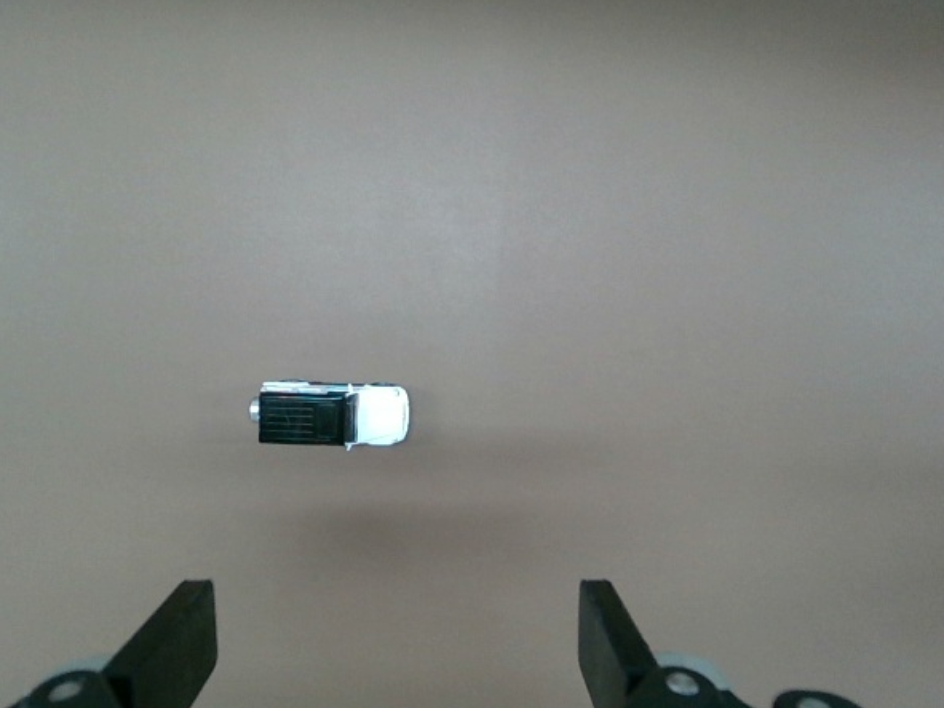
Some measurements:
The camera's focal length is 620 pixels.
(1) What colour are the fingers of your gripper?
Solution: My gripper's fingers are black.
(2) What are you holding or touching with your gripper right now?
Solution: My gripper is open and isn't holding or touching anything.
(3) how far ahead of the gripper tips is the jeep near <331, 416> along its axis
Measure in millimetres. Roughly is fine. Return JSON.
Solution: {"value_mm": 341}
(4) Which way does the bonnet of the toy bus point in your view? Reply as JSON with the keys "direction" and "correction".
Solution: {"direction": "right", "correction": "The toy is a jeep-like off-road vehicle, not a bus."}
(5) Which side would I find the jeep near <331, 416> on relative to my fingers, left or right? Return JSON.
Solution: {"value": "left"}
